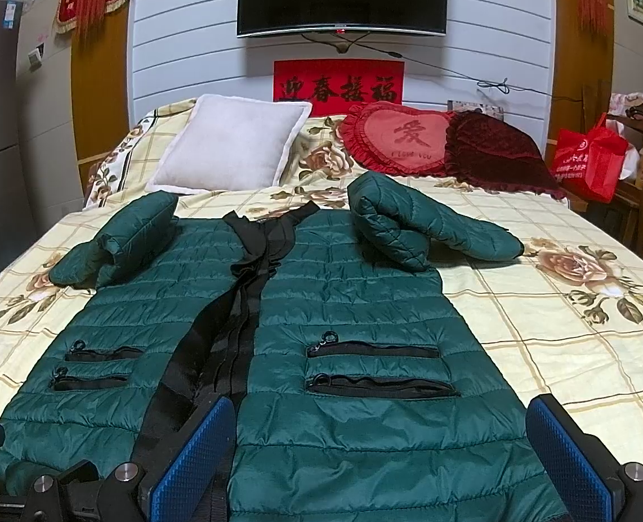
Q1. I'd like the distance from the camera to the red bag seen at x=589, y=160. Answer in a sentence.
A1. The red bag seen at x=589, y=160 lies at roughly 0.944 m from the camera.

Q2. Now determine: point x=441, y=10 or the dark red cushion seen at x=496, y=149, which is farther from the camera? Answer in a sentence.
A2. Of point x=441, y=10 and the dark red cushion seen at x=496, y=149, the more distant from the viewpoint is the dark red cushion seen at x=496, y=149.

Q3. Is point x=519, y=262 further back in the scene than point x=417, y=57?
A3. no

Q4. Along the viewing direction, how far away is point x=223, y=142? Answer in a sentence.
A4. Relative to the camera, point x=223, y=142 sits at a depth of 0.939 m.

